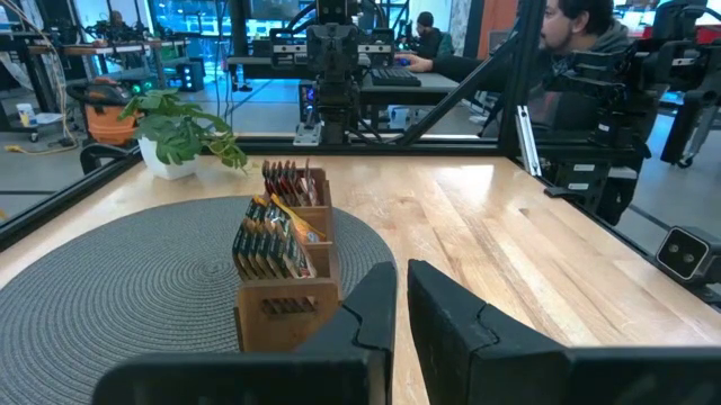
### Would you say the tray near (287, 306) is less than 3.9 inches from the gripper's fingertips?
Nope.

